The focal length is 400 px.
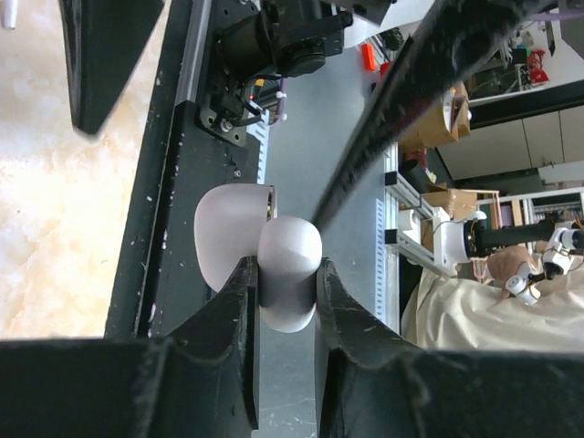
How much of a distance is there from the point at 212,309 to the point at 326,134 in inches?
22.27

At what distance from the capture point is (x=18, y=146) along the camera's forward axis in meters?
0.264

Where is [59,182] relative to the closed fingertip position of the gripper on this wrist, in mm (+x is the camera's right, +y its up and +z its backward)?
(-168, 46, -135)

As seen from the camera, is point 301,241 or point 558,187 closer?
point 301,241

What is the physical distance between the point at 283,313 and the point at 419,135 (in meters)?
3.180

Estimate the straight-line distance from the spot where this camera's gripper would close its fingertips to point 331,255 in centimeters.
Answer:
45.6

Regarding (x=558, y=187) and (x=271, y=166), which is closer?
(x=271, y=166)

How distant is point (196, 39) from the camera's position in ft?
1.354

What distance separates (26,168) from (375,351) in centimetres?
28.3

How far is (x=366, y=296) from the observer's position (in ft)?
2.246

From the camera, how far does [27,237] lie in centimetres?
26.2

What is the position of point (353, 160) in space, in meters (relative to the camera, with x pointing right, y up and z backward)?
(0.019, 0.018, -0.120)

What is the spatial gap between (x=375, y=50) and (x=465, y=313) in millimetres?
654

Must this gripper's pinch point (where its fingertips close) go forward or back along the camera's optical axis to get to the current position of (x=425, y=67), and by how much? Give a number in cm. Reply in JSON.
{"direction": "back", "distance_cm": 4.9}

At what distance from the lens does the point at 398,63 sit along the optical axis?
0.338 feet

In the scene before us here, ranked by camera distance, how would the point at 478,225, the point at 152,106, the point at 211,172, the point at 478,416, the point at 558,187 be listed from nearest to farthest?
the point at 478,416 < the point at 152,106 < the point at 211,172 < the point at 478,225 < the point at 558,187

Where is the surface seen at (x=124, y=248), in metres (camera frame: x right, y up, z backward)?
(-0.139, -0.024, -0.324)

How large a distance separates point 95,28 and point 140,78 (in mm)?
254

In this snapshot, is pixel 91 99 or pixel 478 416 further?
pixel 91 99

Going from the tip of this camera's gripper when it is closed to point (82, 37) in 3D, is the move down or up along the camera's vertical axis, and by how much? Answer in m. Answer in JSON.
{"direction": "up", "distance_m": 0.075}

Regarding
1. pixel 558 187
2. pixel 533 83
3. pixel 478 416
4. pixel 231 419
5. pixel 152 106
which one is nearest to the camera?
pixel 478 416

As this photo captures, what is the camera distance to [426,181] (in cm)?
321.8

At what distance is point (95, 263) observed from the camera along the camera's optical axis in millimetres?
299

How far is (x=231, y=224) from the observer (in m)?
0.141

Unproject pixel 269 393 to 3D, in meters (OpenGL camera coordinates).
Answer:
(-0.026, -0.198, -0.446)

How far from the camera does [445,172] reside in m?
4.560
